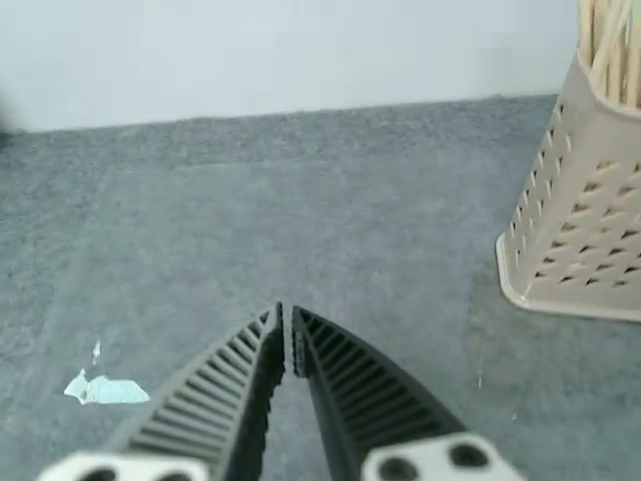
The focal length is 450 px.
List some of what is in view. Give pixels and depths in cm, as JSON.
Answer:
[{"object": "basket", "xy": [582, 221], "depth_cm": 25.0}]

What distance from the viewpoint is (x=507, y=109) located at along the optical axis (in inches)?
19.00

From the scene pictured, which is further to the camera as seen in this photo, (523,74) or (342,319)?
(523,74)

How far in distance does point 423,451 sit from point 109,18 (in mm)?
464

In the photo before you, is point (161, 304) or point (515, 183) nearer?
point (161, 304)

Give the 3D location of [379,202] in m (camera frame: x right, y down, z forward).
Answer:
(0.053, -0.034, 0.392)

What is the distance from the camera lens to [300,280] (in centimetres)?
33.9

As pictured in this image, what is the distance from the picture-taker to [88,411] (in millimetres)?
276

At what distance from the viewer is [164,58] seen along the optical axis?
0.446 metres

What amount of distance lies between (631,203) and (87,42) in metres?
0.458

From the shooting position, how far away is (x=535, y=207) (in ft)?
0.915

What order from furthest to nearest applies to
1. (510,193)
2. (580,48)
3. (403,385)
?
(510,193)
(580,48)
(403,385)

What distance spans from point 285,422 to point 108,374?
0.394 ft

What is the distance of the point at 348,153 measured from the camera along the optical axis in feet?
1.448

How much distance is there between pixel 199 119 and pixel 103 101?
9.7 cm

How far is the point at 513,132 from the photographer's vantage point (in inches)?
17.89

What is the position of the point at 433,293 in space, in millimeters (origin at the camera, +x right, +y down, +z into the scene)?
(83, 37, 326)

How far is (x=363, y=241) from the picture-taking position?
14.30 inches
